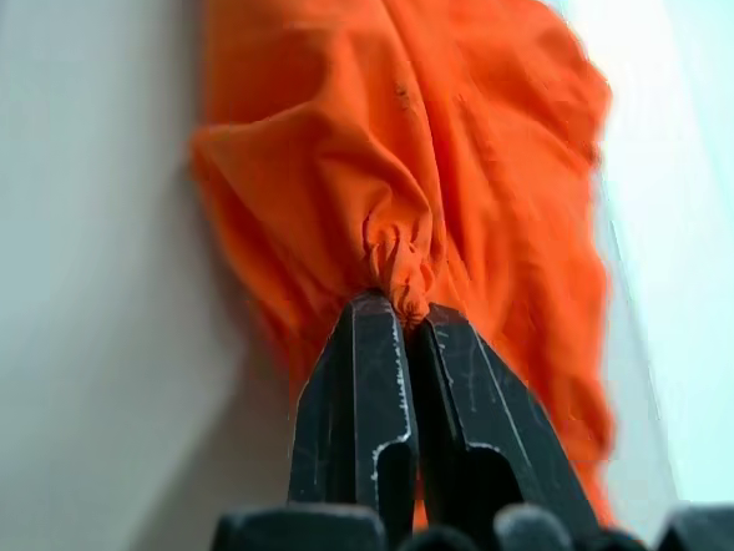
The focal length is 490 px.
Depth to the spot at 399,517, please. I need it in cm.
The camera is 5.8 centimeters from the spot at 399,517.
Depth to the spot at 582,217, please. I need it in cm.
The camera is 19.3 centimeters from the spot at 582,217.
Depth to the spot at 529,364, please. I need it in cm.
The camera is 13.2 centimeters from the spot at 529,364.
Depth to the spot at 527,390, please. I need it in cm.
The camera is 6.7 centimeters from the spot at 527,390.
